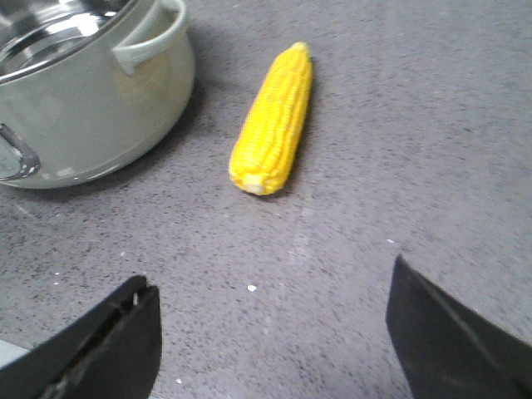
> what's the forward distance to the pot near [96, 72] from the fingertips along the gripper's pointing direction
Tell me briefly.
209 millimetres forward.
> The corn near [263, 155] — how far ahead of the fingertips along the approach axis? Tell me briefly.
Close to 213 millimetres.
> Figure out if the end effector must move up or down in its own image frame to point at the pot near [96, 72]. Answer in a sentence.
Shift up, then it points at the pot near [96, 72].
> Before grasping the pot near [96, 72], should you move the gripper right? Answer yes or no.
no
